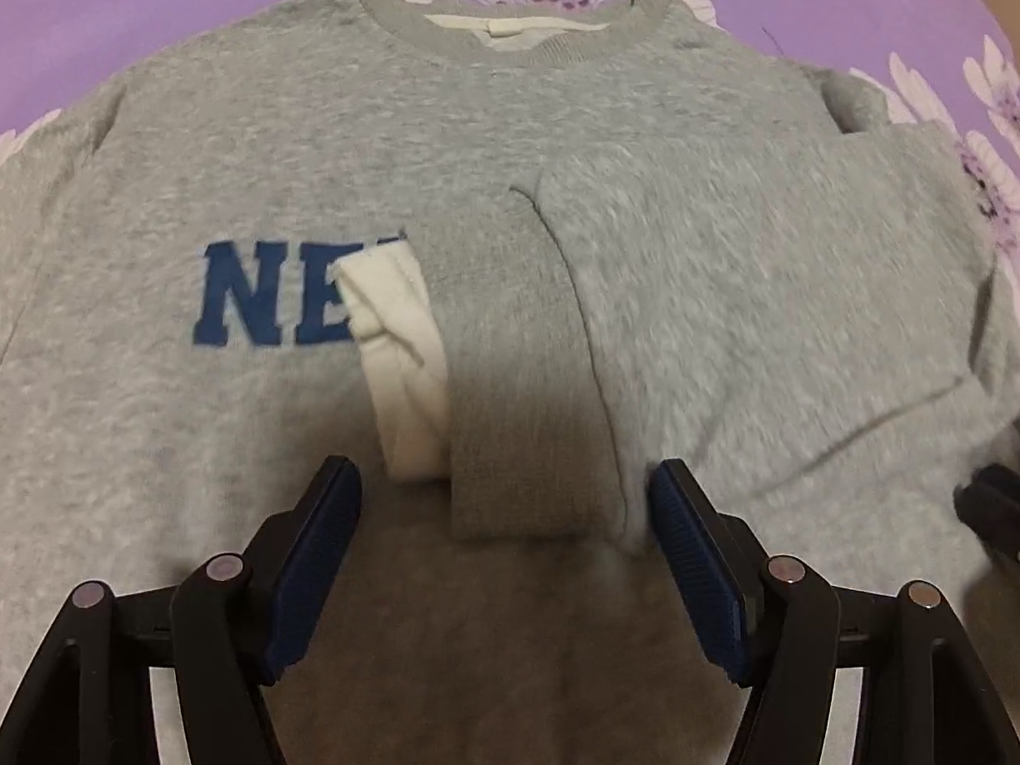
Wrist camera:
- Depth reading at the white inner cuff seen at column 402, row 381? (Unit: mm)
- Around 120mm
- Depth reading at the ribbed cuff seen at column 517, row 396? (Unit: mm)
- Around 117mm
- Depth reading at the small grey sweatshirt? (Unit: mm)
- Around 157mm
- Let me check the distance from the small grey sweatshirt seen at column 259, row 162 to the ribbed cuff seen at column 517, row 396. (Unit: mm)
- Around 122mm
- What gripper opening do I need for the ribbed cuff seen at column 517, row 396? (Unit: mm)
- Around 35mm
